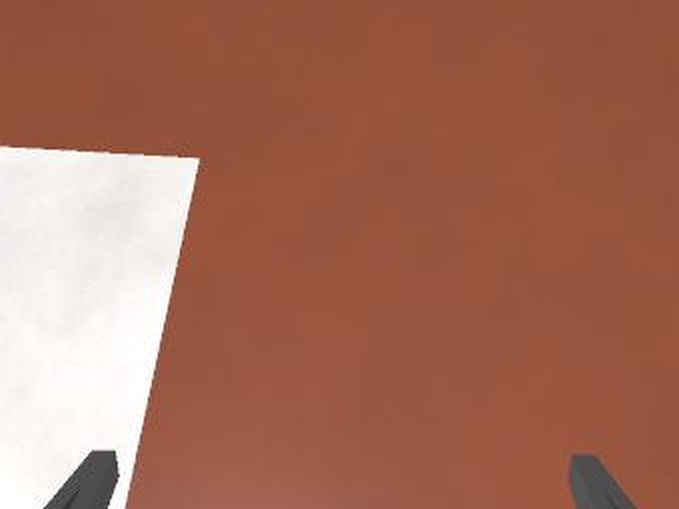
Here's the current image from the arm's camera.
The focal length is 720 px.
Out of the spot at x=294, y=154 and the spot at x=50, y=30, which one is the farther away? Tell me briefly.
Answer:
The spot at x=50, y=30 is farther.
Could you estimate how far the spot at x=80, y=190 is from the camera? Answer in millimeters. Tell me briefly.
Answer:
I'd estimate 327 mm.
How far is the spot at x=278, y=90 from where the picture was taken? Answer in millimeters. Tell me briefly.
Answer:
Roughly 316 mm.
Camera distance of the spot at x=230, y=30? Answer in millimeters. Tell me briefly.
Answer:
The depth is 330 mm.
What's the range from the camera to the spot at x=596, y=60? Answer in millimeters. Tell me briefly.
Answer:
Maybe 285 mm.
What is the true 3D distance from the spot at x=278, y=90 to the spot at x=50, y=30? Answer in millimeters. Tell me briefly.
Answer:
127 mm or so.
Depth reading at the spot at x=364, y=226? Answer in millimeters. Tell me briefly.
Answer:
Depth: 291 mm.
